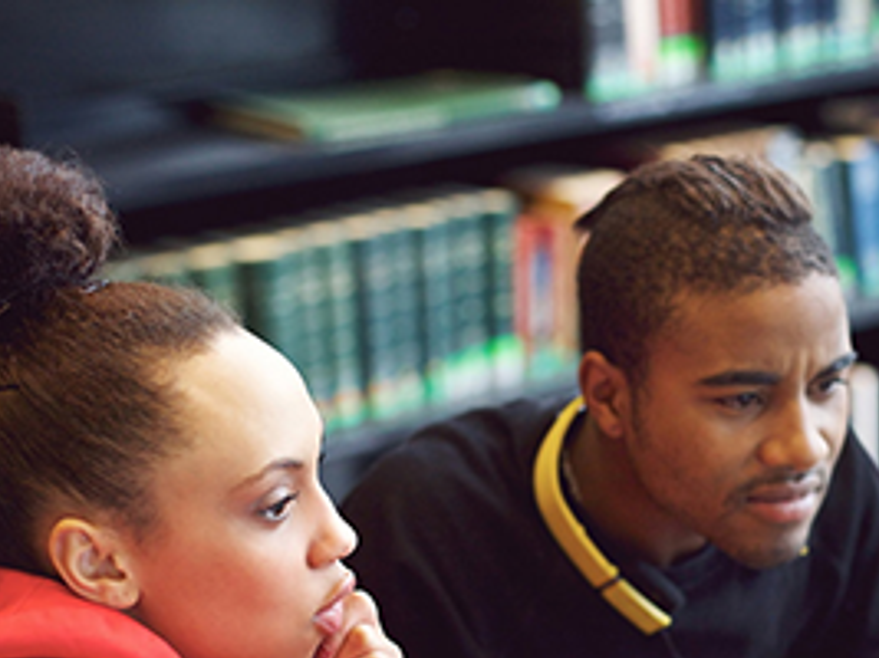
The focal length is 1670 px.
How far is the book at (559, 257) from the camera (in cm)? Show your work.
Edges: (564, 166), (551, 379)
Real span: about 36.1 cm
Span in the image = sqrt((564 - 551)^2 + (379 - 166)^2) = 213 px
Depth = focal length * real span / span in the image = 1670 * 36.1 / 213 = 283.0 cm
